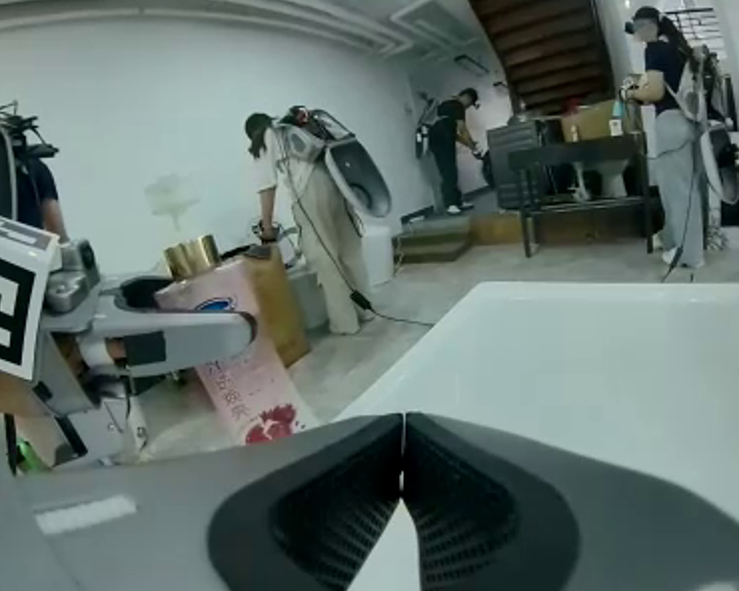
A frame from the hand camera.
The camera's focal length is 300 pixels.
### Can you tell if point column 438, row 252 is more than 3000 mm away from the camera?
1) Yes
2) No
2

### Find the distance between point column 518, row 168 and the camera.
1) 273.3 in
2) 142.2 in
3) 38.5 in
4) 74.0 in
4

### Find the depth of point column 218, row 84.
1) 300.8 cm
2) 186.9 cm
2

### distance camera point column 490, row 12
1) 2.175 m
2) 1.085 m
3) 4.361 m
1

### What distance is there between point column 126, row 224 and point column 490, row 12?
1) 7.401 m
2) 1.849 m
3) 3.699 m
3

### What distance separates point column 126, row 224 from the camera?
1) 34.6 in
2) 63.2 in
2

